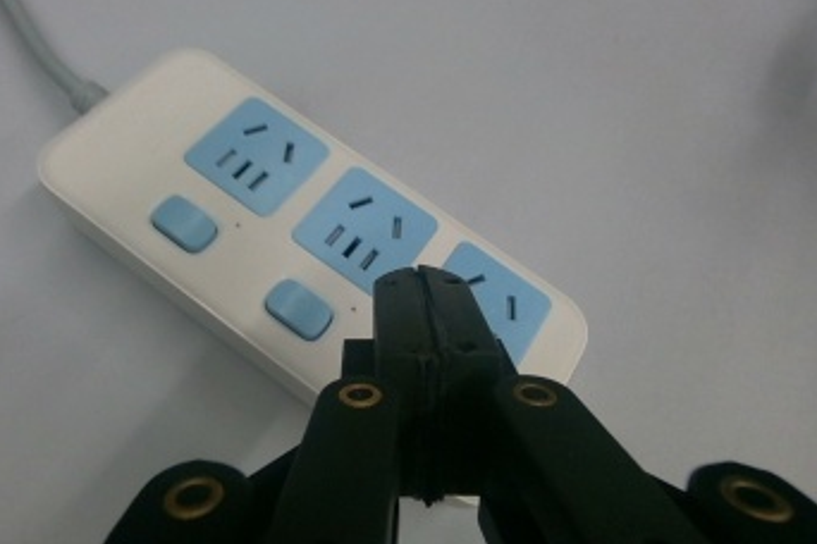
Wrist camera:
> Looking at the picture, is the blue switch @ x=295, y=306 down or up from the power strip? Just say which.
down
> Would you say the blue switch is narrower than 2.7 centimeters? Yes or no?
yes
> Toward which side of the image, left or right, must the power strip move to be horizontally centred?
right
